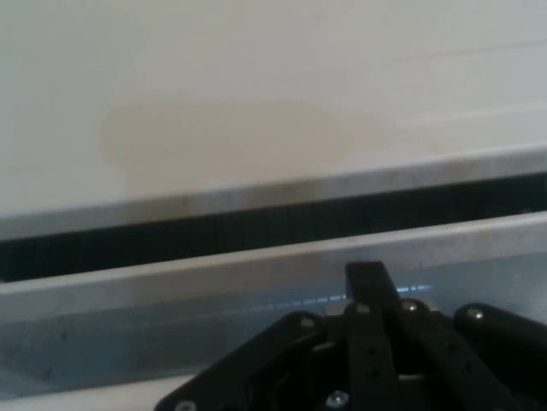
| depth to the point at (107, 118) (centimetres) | 22 |
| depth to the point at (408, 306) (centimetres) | 14 |
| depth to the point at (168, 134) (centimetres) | 21 |
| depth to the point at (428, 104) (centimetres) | 21 |
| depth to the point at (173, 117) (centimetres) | 22 |
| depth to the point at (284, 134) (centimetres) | 21 |
